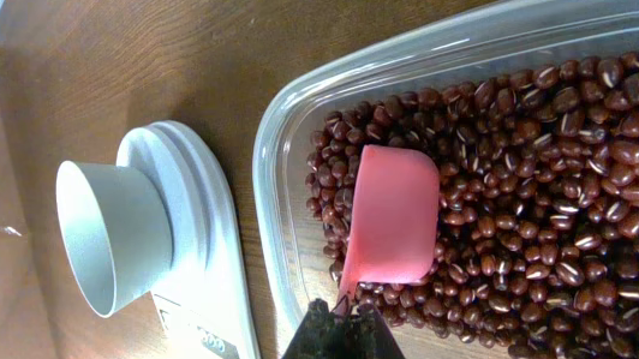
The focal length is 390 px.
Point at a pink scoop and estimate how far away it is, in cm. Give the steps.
Location: (393, 233)
Opposite edges: (385, 282), (405, 149)
Span in pixels = √((405 - 385)² + (282 - 149)²) = 134 px
Actual span ≈ 4.1 cm
Depth = focal length · actual span / span in pixels = 390 · 4.1 / 134 = 11.9 cm
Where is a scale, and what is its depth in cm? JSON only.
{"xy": [201, 293], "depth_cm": 31.8}
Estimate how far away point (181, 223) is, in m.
0.286
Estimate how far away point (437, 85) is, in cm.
12.3
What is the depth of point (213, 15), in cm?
28.6
